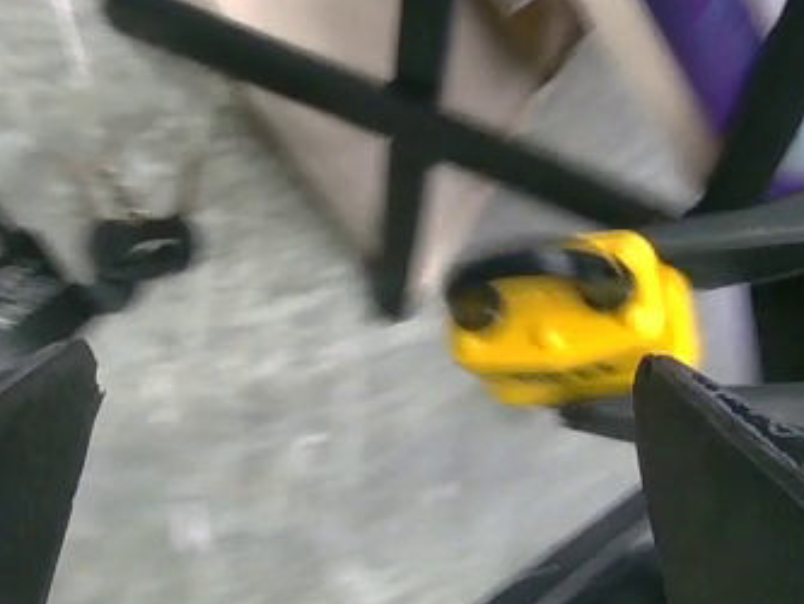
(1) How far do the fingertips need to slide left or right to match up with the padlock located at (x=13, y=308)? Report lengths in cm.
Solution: left 15.0 cm
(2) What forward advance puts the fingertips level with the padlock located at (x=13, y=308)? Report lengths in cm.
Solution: 14.0 cm
